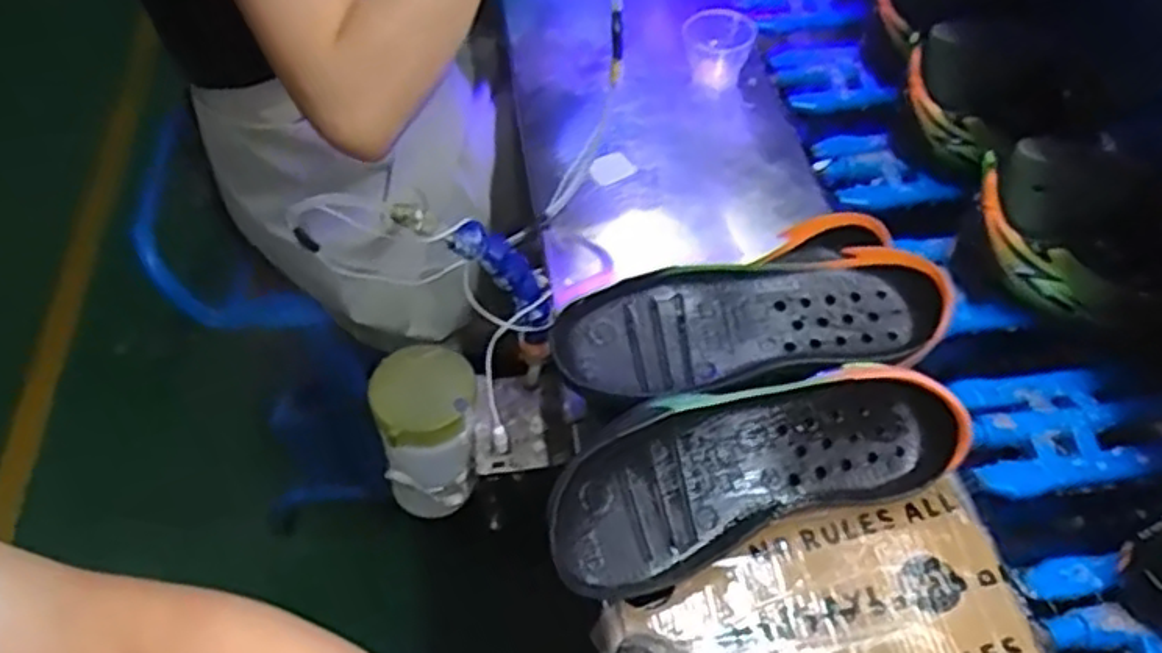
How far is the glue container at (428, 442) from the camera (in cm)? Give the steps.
Opposite edges: (421, 344), (421, 518)
Real size: about 12.7 cm
Size in pixels = 518 - 344 = 174 px
Focal length: about 870 px
Distance = focal length * real size / size in pixels = 870 * 12.7 / 174 = 63.5 cm
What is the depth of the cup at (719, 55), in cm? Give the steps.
Opposite edges: (719, 8), (719, 92)
Real size: about 7.6 cm
Size in pixels = 92 - 8 = 84 px
Distance = focal length * real size / size in pixels = 870 * 7.6 / 84 = 78.7 cm
